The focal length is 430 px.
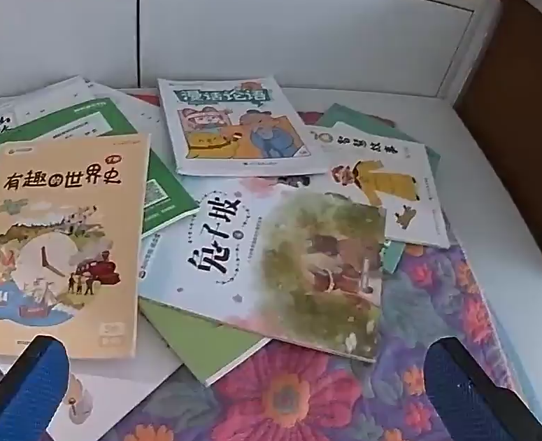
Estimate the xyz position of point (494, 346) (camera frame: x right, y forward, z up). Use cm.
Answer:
(22.2, 37.6, -12.4)

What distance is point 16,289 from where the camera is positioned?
307mm

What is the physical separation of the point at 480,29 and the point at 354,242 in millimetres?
430

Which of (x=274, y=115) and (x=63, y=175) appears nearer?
(x=63, y=175)

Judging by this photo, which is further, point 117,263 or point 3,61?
point 3,61

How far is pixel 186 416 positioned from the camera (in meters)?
0.295

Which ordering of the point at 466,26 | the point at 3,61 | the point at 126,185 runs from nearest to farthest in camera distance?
the point at 126,185
the point at 3,61
the point at 466,26

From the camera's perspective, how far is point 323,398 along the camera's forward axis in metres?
0.323

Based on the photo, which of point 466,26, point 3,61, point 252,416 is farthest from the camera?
point 466,26

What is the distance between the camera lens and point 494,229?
0.493 metres

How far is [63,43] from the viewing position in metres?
0.471

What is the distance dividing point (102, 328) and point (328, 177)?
0.931ft

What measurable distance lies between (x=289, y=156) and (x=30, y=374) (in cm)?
39.8

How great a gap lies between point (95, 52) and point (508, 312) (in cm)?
58.7

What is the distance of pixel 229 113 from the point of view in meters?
0.508

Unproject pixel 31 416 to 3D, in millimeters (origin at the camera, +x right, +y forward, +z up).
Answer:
(-54, 80, -45)

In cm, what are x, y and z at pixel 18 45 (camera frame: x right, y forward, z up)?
(-31.9, 45.1, 22.4)

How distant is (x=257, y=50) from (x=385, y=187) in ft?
0.831

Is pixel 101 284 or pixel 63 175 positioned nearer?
pixel 101 284

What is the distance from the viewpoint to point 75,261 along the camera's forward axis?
0.326m

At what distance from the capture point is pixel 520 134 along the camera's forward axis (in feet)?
1.739

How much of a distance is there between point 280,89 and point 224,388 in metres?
0.401

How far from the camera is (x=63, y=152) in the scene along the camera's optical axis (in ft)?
1.266
